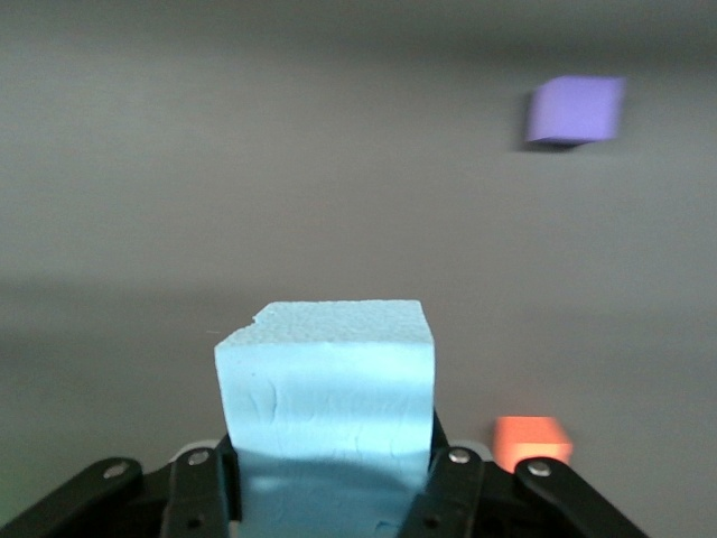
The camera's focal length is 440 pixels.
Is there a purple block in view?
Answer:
Yes, there is.
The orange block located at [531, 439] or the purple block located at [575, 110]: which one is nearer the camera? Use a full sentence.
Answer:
Looking at the orange block located at [531, 439] and the purple block located at [575, 110], what sits nearer the lens is the purple block.
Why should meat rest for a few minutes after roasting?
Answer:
Resting helps the meat keep more of its juices when it is sliced.
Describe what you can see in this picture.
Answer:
A light blue block sits between the black gripper fingers, with an orange block and a purple block on a plain grey surface beyond.
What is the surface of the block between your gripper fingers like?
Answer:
Slightly rough, with small creases and dents
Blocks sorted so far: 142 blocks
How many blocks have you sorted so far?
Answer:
142 blocks
